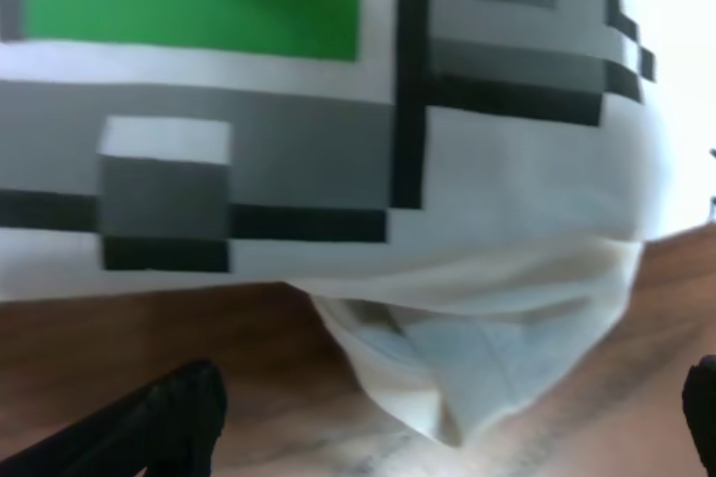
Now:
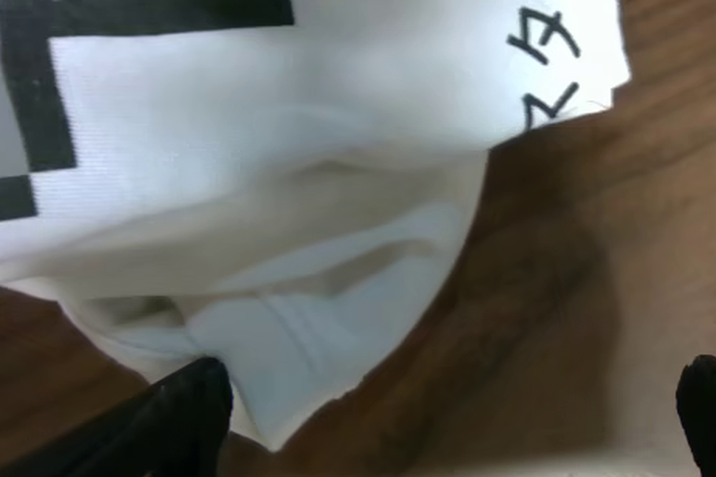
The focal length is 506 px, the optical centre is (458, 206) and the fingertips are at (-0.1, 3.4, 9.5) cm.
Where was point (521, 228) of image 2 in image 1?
[656, 291]
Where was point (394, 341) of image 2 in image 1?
[564, 369]
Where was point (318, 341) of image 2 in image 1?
[512, 361]
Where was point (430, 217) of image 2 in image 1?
[615, 278]
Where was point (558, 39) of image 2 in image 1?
out of view
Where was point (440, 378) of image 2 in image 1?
[573, 402]
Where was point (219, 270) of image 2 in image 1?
[454, 295]
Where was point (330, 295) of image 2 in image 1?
[525, 326]
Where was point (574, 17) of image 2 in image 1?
out of view
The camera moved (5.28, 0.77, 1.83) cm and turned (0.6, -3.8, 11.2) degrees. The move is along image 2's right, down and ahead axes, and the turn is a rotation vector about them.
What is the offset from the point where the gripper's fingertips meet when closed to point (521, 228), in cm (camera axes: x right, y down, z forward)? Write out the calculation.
Same point in image 1: (656, 291)
Lens distortion: small
With the camera's turn undone = (656, 291) rotated by (-0.6, 3.8, -11.2) degrees = (710, 254)
Disparity in x = 710 - 521 = 189 px
Pixels from centre = 710 - 458 = 252 px
Depth = (focal length · move right - pixels from centre · move ahead) / disparity = (506 · 5.28 - 252 · 1.83) / 189 = (2671.68 - 461.16) / 189 = 2210.52 / 189 = 11.7 cm
Right of the camera = (x - centre x) · depth / focal length = (521 - 458) · 11.7 / 506 = 1.5 cm
Down from the camera = (y - centre y) · depth / focal length = (228 - 206) · 11.7 / 506 = 0.5 cm
From the fingertips = (right, down, depth) - fingertips = (1.5, 0.5, 11.7) - (-0.1, 3.4, 9.5) = (1.6, -2.9, 2.2) cm
Between the fingers? no
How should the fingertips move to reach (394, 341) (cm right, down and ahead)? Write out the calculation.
Same point in image 1: (564, 369)
Lens distortion: small
With the camera's turn undone = (564, 369) rotated by (-0.6, 3.8, -11.2) degrees = (631, 350)
Disparity in x = 631 - 394 = 237 px
Pixels from centre = 631 - 458 = 173 px
Depth = (focal length · move right - pixels from centre · move ahead) / disparity = (506 · 5.28 - 173 · 1.83) / 237 = (2671.68 - 316.59) / 237 = 2355.09 / 237 = 9.9 cm
Right of the camera = (x - centre x) · depth / focal length = (394 - 458) · 9.9 / 506 = -1.3 cm
Down from the camera = (y - centre y) · depth / focal length = (341 - 206) · 9.9 / 506 = 2.6 cm
From the fingertips = (right, down, depth) - fingertips = (-1.3, 2.6, 9.9) - (-0.1, 3.4, 9.5) = (-1.2, -0.8, 0.4) cm
Between the fingers? maybe
